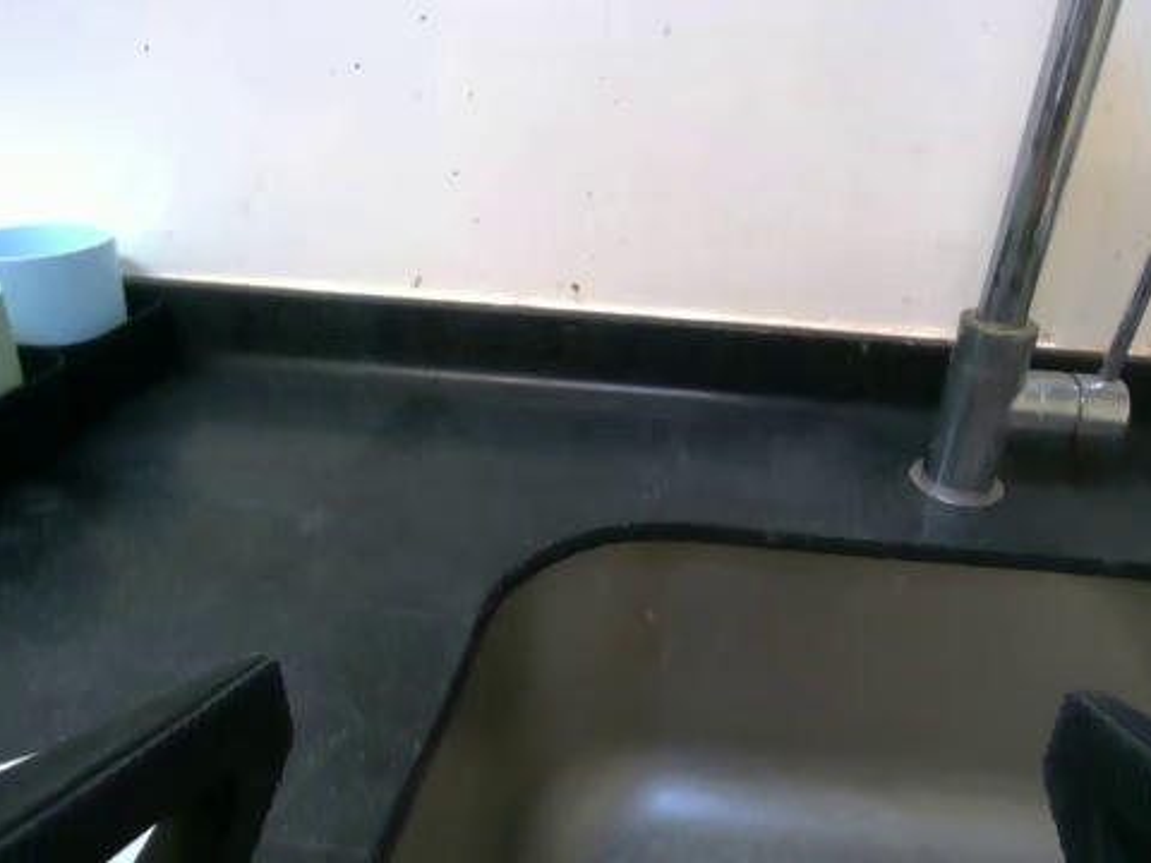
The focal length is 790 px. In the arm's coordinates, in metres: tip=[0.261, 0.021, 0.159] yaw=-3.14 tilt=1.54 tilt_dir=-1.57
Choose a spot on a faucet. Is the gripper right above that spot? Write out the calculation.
Faucet: at (1032, 240)
Where the gripper would land: below the picture
Error right in the picture: about 0.159 m
Error up in the picture: about 0.288 m
Picture right, in the arm's axes = (cos(yaw), sin(yaw)) = (cos(-3.14), sin(-3.14)) = (-1.000, -0.002)
Picture up, in the arm's axes = (-sin(yaw), cos(yaw)) = (0.002, -1.000)
Move = error right * picture right + error up * picture up = 0.159 * (-1.000, -0.002) + 0.288 * (0.002, -1.000) = (-0.158, -0.288) m
Target = tip + move = (0.261, 0.021) + (-0.158, -0.288) = (0.103, -0.267) m
Distance to move = sqrt((-0.158)^2 + (-0.288)^2) = 0.328 m
Lined up (within 0.02 m)? 0.328 >= 0.02, so no
